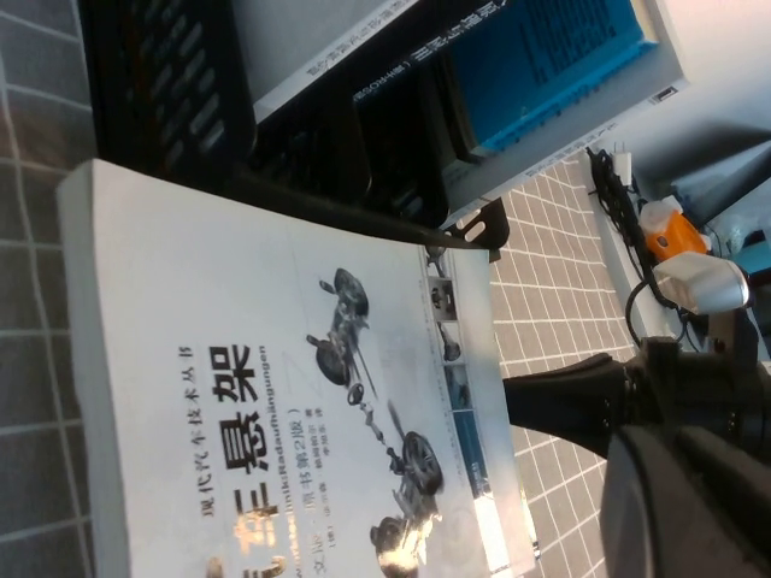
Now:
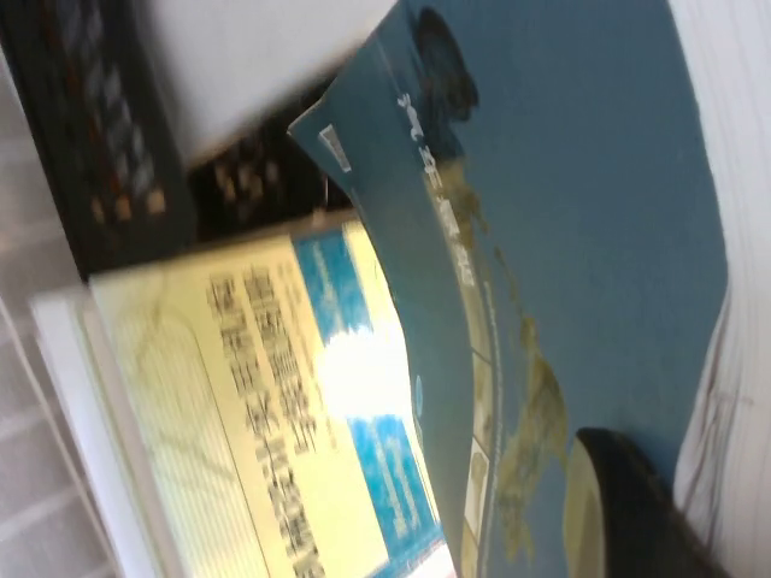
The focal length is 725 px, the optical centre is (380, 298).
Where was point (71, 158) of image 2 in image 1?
[128, 102]
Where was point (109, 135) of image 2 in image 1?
[175, 71]
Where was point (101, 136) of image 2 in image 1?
[167, 74]
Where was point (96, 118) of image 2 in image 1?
[166, 58]
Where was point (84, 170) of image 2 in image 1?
[140, 111]
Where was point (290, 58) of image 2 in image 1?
out of view
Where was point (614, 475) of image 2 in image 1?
on the gripper
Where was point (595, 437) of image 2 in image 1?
on the gripper
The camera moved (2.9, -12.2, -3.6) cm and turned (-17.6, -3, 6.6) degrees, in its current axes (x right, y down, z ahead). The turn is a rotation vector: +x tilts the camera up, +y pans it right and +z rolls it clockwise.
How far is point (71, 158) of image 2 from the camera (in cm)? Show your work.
Same point in image 1: (128, 102)
Lens distortion: small
Corrected for the turn = (128, 102) rotated by (17.6, 3, -6.6) degrees = (102, -126)
Parallax in y = -126 - 158 = -284 px
Pixels from centre = -126 - 298 = -424 px
Depth = (focal length * move down - pixels from centre * move ahead) / parallax = (725 * (-12.2) - (-424) * (-3.6)) / (-284) = (-8845 - 1526.4) / (-284) = -10371.4 / (-284) = 36.5 cm
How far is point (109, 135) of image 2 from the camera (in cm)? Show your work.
Same point in image 1: (175, 71)
Lens distortion: small
Corrected for the turn = (175, 71) rotated by (17.6, 3, -6.6) degrees = (145, -174)
Parallax in y = -174 - 135 = -309 px
Pixels from centre = -174 - 298 = -472 px
Depth = (focal length * move down - pixels from centre * move ahead) / parallax = (725 * (-12.2) - (-472) * (-3.6)) / (-309) = (-8845 - 1699.2) / (-309) = -10544.2 / (-309) = 34.1 cm
